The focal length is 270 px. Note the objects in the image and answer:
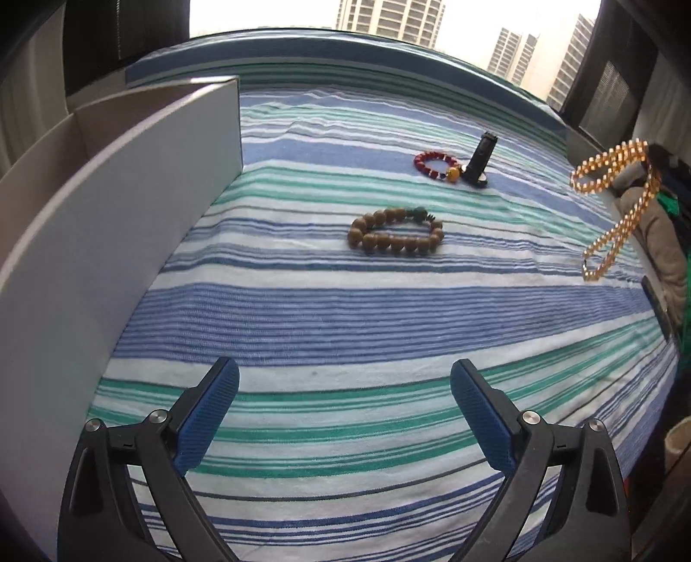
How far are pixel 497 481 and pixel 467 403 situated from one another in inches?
3.80

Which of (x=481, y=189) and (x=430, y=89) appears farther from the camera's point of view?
(x=430, y=89)

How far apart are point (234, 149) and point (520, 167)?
0.479 meters

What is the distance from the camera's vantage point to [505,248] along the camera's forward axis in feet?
0.772

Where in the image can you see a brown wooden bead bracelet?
(395, 234)

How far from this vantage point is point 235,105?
0.178 metres

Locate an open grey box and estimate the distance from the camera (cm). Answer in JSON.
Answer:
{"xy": [130, 208], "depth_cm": 11.6}

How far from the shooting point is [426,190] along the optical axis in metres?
0.265

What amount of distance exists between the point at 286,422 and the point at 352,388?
0.137ft

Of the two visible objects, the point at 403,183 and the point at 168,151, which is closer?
the point at 168,151

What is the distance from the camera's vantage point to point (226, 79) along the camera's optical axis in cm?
15.3

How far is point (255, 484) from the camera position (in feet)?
0.344

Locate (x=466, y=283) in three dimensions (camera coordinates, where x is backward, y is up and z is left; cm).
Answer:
(-19.9, 0.2, -9.9)

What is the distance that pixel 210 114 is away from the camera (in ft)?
0.508

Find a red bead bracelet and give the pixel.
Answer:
[436, 167]

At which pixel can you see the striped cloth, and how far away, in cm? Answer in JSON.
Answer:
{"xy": [346, 311], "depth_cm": 17.1}

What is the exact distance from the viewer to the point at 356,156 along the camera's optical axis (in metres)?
0.281

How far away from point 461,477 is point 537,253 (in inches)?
9.80

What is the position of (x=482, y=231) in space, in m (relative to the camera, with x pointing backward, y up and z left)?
(-0.243, 0.056, -0.142)

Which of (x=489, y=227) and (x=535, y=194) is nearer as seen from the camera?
(x=489, y=227)

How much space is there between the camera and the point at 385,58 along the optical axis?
1.351ft

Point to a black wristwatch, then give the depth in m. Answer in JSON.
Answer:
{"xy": [480, 160], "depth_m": 0.273}
